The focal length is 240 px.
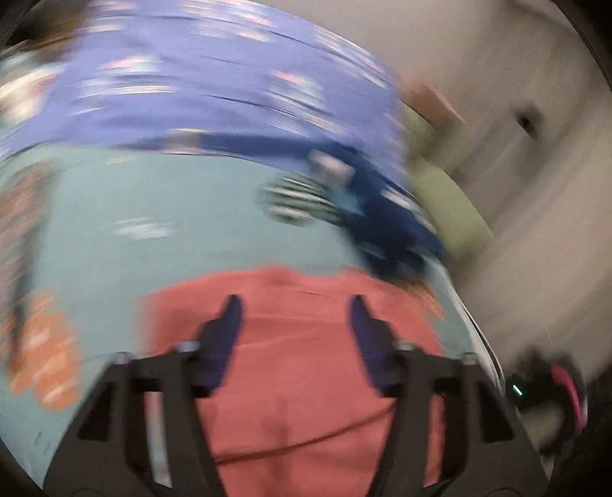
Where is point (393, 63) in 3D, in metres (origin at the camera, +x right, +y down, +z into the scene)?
(0.488, -0.925, 0.881)

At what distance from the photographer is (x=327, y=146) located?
43.5 centimetres

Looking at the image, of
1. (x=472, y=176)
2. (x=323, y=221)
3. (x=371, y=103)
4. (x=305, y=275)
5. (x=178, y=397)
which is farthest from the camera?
(x=472, y=176)

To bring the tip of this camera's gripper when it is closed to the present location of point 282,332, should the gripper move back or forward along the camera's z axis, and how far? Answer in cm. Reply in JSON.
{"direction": "forward", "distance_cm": 8.8}

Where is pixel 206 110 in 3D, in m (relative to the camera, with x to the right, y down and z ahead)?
(-0.219, -0.318, 0.470)

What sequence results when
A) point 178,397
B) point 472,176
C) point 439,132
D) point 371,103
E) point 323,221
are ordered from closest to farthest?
point 178,397 → point 323,221 → point 371,103 → point 472,176 → point 439,132

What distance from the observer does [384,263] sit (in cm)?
32.1

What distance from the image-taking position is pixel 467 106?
95.3 centimetres

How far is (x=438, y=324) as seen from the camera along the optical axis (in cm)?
36.8

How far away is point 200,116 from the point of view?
0.456 m

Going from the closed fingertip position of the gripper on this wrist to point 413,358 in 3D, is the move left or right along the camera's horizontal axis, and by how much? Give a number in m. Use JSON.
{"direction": "right", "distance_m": 0.041}

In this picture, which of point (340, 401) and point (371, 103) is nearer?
point (340, 401)

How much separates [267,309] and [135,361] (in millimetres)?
161

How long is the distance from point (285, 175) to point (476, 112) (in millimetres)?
1318

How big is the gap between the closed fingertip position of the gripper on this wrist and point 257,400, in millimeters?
109

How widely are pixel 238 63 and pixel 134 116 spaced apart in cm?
37.1

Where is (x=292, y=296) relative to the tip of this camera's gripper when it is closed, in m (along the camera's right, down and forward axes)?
(-0.005, 0.022, 0.118)

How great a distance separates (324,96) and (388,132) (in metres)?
0.344

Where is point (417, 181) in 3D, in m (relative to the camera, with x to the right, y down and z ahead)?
(0.623, -0.325, 1.093)

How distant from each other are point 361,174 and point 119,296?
0.372m

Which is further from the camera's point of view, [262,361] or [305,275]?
[305,275]

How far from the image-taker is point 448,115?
96.4 centimetres

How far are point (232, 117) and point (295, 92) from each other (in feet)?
0.912

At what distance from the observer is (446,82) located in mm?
961

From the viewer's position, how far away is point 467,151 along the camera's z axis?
3.263 ft

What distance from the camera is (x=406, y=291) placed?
362 millimetres

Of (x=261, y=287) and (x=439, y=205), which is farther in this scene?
(x=439, y=205)
